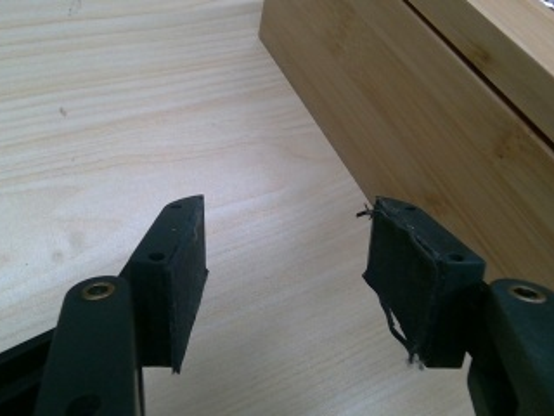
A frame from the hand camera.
So how far away from us is the spot at (367,219) in this picture? No need to be exact. Say it as you would aloud. -> Seventeen centimetres
In this photo, does the spot at (459,245) lie less than 4.3 centimetres from the point the shot was taken from? -> No
Depth estimate for the spot at (476,139), please. No need to be exact. Say it as you would aloud. -> Twelve centimetres
Is the spot at (253,250) less than 40 centimetres from the camera? -> Yes
